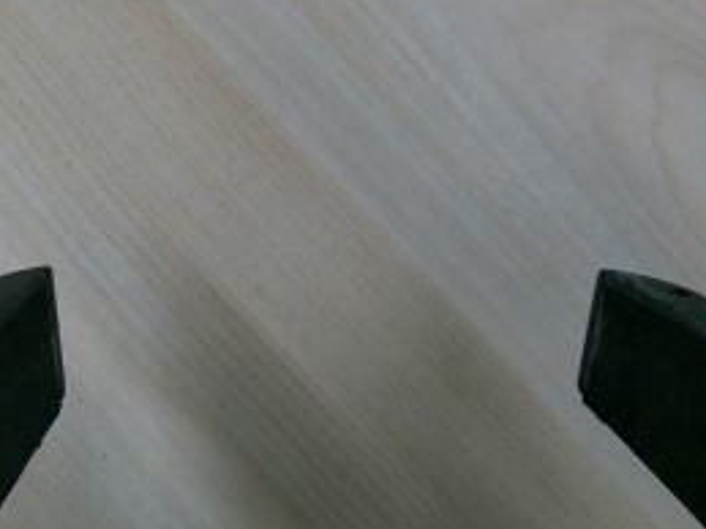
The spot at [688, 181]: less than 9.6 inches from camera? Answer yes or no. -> yes
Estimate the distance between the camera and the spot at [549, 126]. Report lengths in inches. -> 5.3 inches
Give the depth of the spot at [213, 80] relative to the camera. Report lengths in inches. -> 5.0 inches
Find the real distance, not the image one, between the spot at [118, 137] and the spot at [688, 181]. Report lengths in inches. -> 4.9 inches
